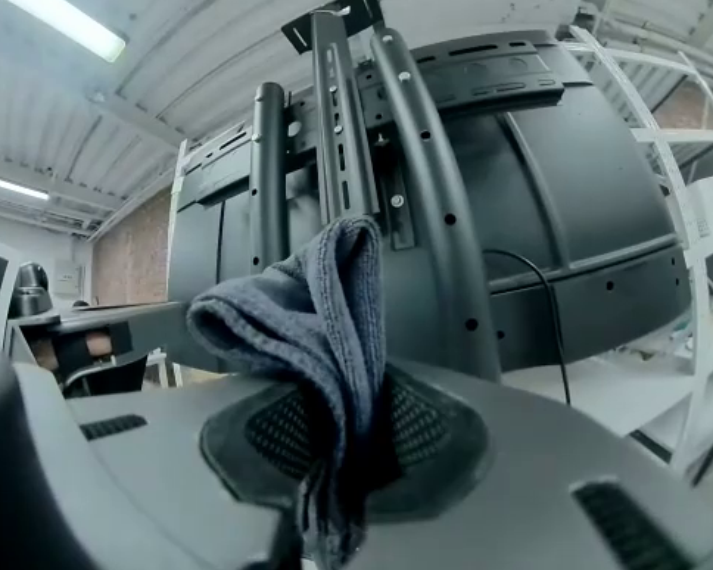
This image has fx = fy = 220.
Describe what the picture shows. A gripper holds a bunched-up dark blue cloth in front of the back of a large black screen on a stand, in a room with a white ceiling and strip lights.
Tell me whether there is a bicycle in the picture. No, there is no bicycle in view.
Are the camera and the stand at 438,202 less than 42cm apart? Yes.
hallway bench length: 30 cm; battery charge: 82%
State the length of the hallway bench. 30 cm
